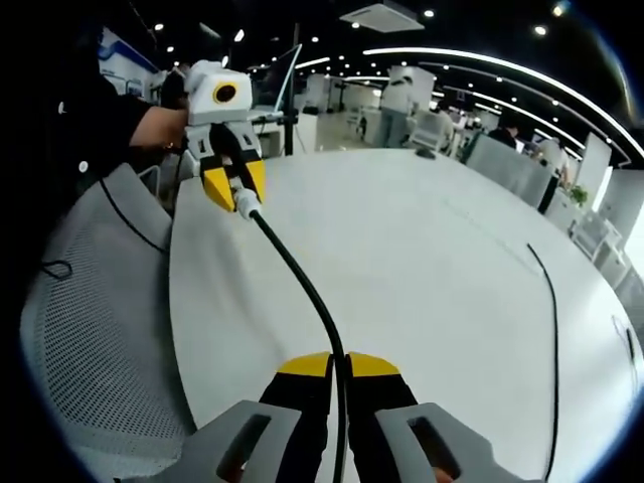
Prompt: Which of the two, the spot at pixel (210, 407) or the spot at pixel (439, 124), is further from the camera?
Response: the spot at pixel (439, 124)

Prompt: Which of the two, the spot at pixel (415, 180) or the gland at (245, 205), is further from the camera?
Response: the spot at pixel (415, 180)

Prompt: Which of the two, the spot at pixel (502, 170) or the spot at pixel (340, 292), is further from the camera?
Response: the spot at pixel (502, 170)

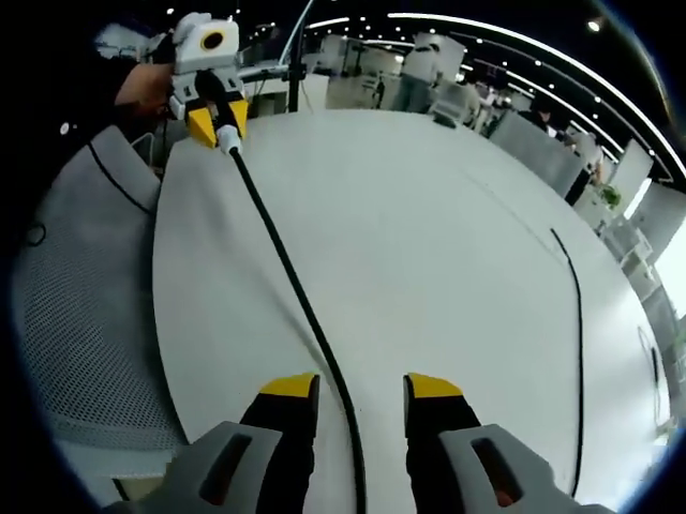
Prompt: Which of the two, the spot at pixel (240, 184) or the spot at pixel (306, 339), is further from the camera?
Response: the spot at pixel (240, 184)

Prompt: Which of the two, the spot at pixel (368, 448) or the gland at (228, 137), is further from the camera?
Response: the gland at (228, 137)

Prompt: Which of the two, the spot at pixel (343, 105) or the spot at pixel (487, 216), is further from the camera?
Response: the spot at pixel (343, 105)

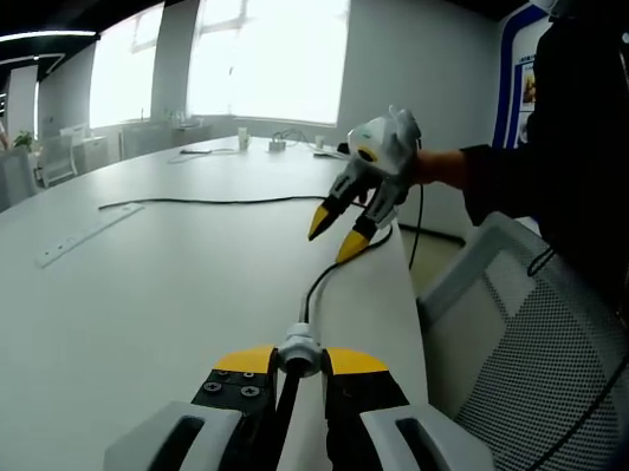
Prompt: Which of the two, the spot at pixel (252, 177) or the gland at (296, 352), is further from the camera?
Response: the spot at pixel (252, 177)

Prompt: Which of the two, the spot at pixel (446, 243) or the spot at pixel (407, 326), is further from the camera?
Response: the spot at pixel (446, 243)

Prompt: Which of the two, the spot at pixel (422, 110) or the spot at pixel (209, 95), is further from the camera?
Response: the spot at pixel (209, 95)

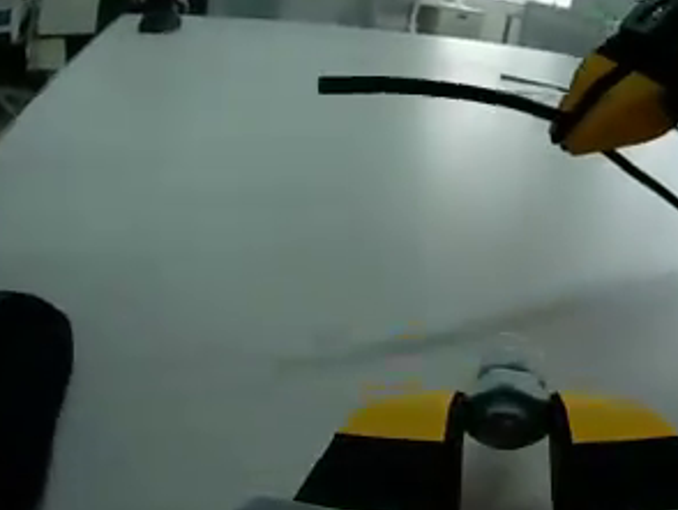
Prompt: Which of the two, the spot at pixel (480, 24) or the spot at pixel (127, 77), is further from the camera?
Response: the spot at pixel (480, 24)

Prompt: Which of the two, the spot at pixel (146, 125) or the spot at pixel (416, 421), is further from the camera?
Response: the spot at pixel (146, 125)

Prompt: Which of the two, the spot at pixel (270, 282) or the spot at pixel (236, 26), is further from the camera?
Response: the spot at pixel (236, 26)

